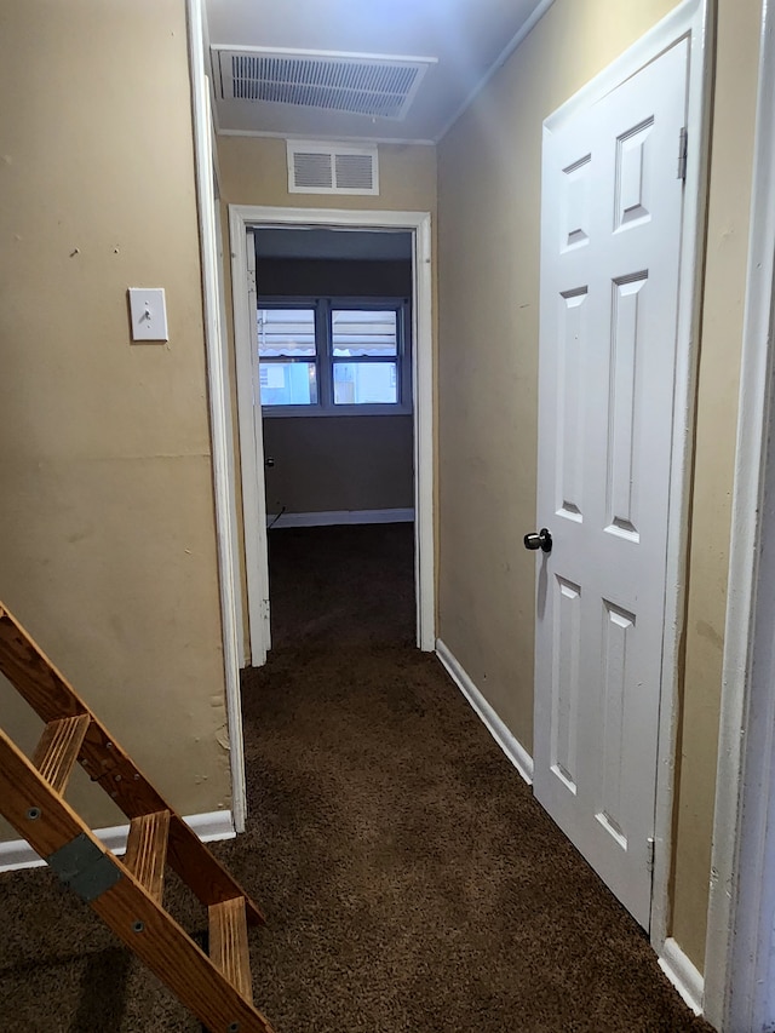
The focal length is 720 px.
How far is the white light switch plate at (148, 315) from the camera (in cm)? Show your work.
Edges: (146, 287), (150, 343)
True span: about 14.1 cm
Span in pixels = sqrt((150 - 146)^2 + (343 - 287)^2) = 56 px
Depth = focal length * true span / span in pixels = 720 * 14.1 / 56 = 181.3 cm
